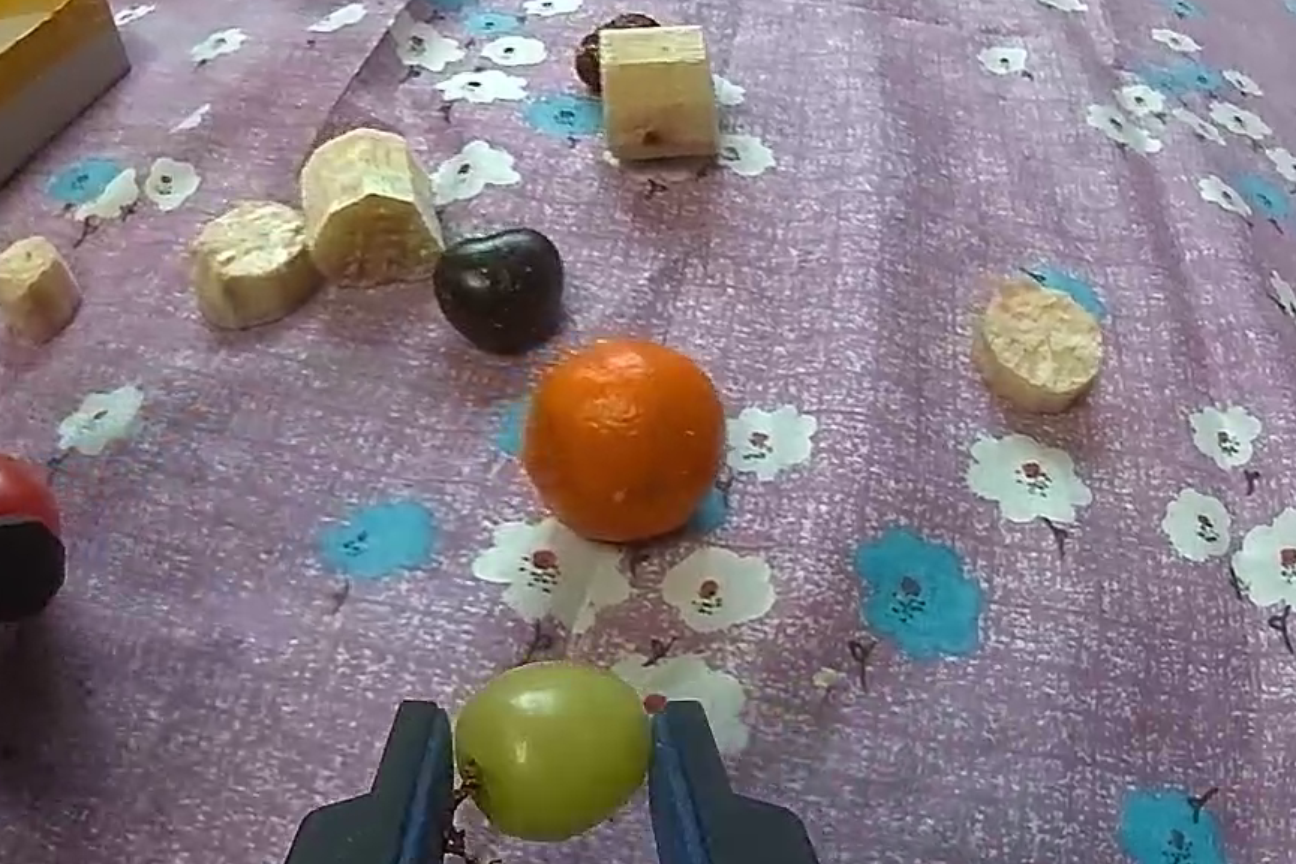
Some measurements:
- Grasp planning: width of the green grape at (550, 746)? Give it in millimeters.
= 26
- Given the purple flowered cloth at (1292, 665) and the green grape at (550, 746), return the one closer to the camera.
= green grape
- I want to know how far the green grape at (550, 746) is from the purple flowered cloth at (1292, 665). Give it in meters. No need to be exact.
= 0.15
